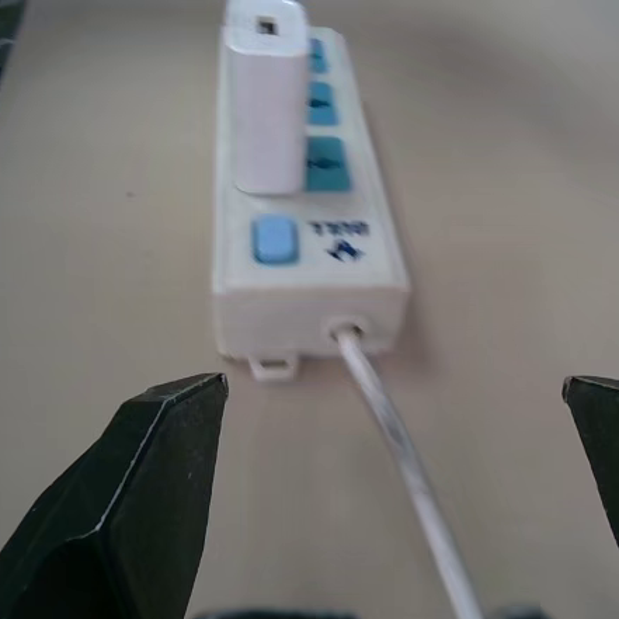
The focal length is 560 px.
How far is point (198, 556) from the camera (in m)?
0.085
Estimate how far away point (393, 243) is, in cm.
18.4
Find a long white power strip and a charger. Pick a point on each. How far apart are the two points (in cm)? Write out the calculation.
Long white power strip: pixel (312, 274), depth ≈ 16.8 cm
Charger: pixel (264, 96), depth ≈ 16.3 cm
Gap across the image ≈ 5.4 cm
Depth gap = 16.8 − 16.3 = 0.5 cm
Distance = √(gap across the image² + depth gap²) = √(5.4² + 0.5²) = 5.4 cm
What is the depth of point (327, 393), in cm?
18.5
